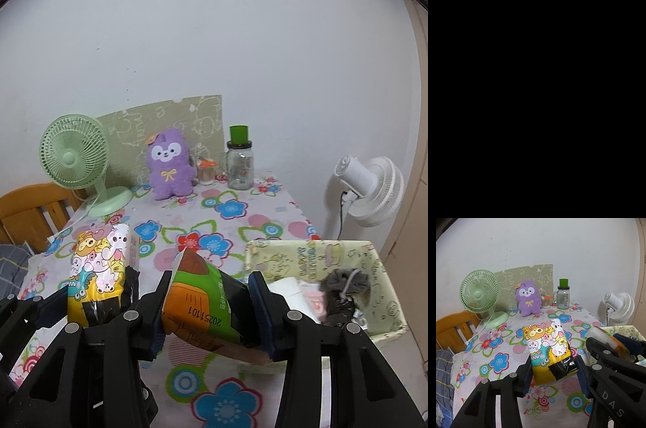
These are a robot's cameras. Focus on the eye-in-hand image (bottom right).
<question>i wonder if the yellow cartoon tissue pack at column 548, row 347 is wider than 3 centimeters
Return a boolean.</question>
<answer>true</answer>
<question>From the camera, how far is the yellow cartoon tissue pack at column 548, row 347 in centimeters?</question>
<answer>10.6 centimeters</answer>
